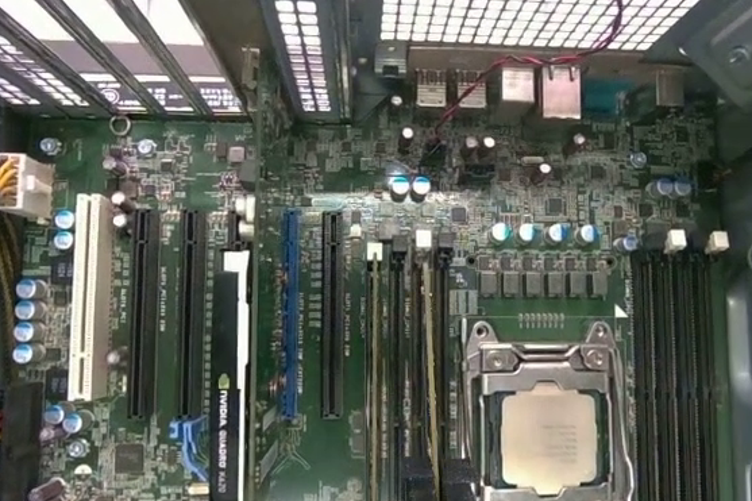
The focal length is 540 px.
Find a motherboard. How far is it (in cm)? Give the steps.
Position in the image: (307, 320)
Opposite edges: (16, 360), (646, 333)
Apparent size = √((646 − 16)² + (360 − 333)²) = 631 px
True size ≈ 27.5 cm
Depth = focal length × true size ÷ apparent size = 540 × 27.5 ÷ 631 = 23.5 cm
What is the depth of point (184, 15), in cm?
16.0
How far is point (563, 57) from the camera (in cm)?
22.2
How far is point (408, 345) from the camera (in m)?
0.240
